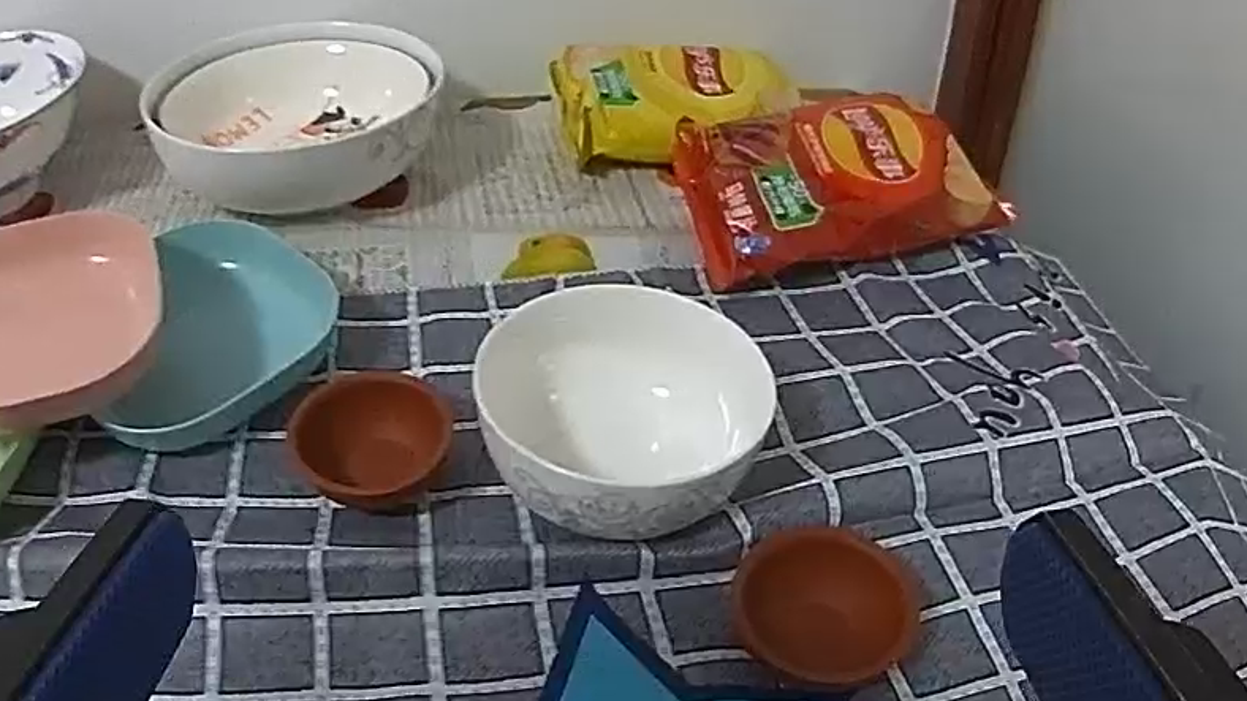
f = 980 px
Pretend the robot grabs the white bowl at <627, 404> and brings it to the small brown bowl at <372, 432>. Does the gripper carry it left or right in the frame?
Left
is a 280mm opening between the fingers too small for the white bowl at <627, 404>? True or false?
False
